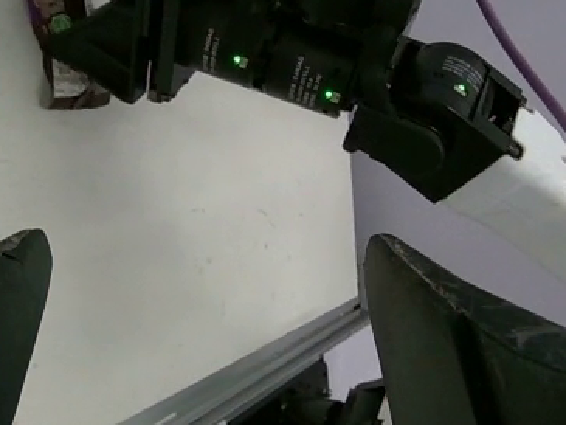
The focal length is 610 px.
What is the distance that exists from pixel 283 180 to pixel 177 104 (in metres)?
0.195

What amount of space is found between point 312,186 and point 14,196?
42.2 centimetres

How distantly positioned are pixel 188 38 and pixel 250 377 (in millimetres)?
395

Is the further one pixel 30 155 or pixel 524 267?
pixel 524 267

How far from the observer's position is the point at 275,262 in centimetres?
67.9

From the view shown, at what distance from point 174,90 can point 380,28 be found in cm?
13.8

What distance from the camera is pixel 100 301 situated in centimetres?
45.7

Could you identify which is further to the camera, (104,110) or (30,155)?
(104,110)

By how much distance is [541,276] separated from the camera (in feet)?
2.662

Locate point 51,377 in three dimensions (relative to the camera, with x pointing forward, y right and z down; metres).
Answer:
(0.418, -0.162, 0.116)

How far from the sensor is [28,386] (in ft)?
1.321

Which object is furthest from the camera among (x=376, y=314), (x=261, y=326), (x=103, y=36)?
(x=261, y=326)

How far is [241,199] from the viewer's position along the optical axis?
620mm

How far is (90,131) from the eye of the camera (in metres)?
0.446

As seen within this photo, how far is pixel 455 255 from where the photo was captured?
2.824 feet

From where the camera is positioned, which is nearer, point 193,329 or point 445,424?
point 445,424

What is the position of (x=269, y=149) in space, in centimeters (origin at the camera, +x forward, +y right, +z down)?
(66.6, -1.6, -6.9)

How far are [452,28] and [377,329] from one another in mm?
756

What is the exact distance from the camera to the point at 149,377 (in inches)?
19.91

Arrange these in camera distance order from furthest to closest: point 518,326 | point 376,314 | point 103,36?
point 103,36 > point 376,314 > point 518,326

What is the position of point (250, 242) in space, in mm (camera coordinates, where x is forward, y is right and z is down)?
(635, -35, 31)

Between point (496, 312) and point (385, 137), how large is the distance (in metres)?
0.247

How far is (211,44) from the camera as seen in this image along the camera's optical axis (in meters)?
0.351
